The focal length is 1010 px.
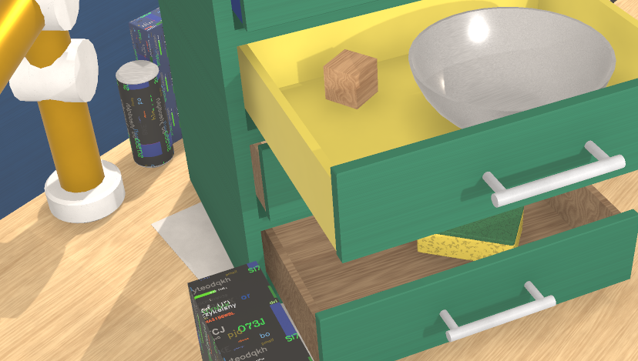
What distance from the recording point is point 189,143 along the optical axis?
3.921 feet

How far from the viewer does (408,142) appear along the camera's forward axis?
91.0 centimetres

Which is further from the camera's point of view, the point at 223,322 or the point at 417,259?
the point at 417,259

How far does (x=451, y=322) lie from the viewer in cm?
96.0

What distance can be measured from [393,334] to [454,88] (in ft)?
0.79

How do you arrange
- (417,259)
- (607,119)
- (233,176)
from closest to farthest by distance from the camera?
(607,119) → (233,176) → (417,259)

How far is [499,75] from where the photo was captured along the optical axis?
3.187 ft

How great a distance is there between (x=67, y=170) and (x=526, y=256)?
549 millimetres

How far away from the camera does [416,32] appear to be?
3.356 ft

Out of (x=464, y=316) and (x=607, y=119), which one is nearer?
(x=607, y=119)

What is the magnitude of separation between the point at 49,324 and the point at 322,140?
387mm

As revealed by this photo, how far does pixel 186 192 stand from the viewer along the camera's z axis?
1.26 m

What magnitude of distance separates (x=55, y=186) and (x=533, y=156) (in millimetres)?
647

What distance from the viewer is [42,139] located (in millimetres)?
1473

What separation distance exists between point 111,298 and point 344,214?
0.44 metres

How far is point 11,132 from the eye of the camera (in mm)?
1424

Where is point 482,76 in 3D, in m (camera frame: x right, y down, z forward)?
(0.157, -0.100, 0.971)

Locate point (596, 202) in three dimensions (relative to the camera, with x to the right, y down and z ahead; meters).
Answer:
(0.291, 0.023, 1.060)

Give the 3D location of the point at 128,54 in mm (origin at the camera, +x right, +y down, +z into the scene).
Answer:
(-291, -193, 1546)

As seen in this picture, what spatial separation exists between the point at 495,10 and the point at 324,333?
34.7 centimetres

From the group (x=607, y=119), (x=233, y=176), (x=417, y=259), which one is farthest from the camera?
(x=417, y=259)

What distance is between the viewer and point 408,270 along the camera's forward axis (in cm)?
108.9

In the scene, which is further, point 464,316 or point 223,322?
point 464,316
